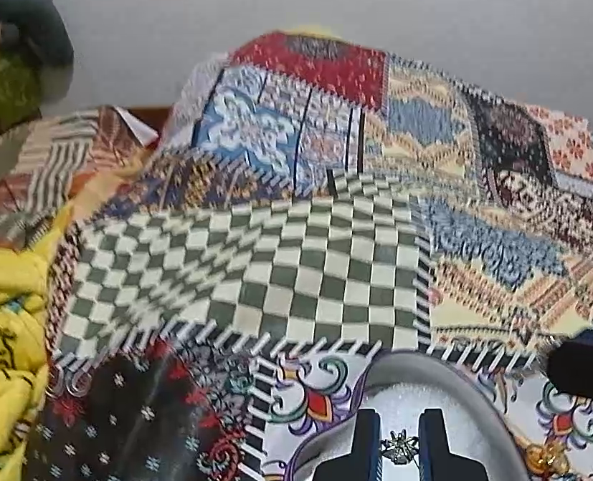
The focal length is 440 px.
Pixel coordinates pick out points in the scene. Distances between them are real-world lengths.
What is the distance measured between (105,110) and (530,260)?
887 mm

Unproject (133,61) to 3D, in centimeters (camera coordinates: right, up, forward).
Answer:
(-60.2, 63.6, 139.6)

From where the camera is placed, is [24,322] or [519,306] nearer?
[519,306]

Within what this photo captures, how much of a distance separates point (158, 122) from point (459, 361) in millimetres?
809

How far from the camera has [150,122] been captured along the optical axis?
860mm

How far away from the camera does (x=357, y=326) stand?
23.7cm

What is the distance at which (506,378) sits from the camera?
0.214 meters

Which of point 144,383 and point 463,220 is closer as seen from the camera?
point 144,383

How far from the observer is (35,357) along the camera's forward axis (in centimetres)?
31.5

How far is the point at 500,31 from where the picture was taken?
1224 mm

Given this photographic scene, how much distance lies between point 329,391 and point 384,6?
134.6cm

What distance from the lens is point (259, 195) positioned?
476 mm

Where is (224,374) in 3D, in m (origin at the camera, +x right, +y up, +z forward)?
(-0.038, -0.065, 0.213)

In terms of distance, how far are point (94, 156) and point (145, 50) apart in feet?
2.417

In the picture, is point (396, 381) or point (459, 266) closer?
point (396, 381)

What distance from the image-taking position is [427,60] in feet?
4.366

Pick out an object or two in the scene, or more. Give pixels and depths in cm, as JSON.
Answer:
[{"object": "small silver star-shaped jewel", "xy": [399, 450], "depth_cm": 16.2}, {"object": "oval grey tray", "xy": [473, 396], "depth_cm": 17.3}, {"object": "patchwork bedspread", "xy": [272, 267], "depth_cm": 24.9}]

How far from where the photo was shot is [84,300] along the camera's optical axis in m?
0.275
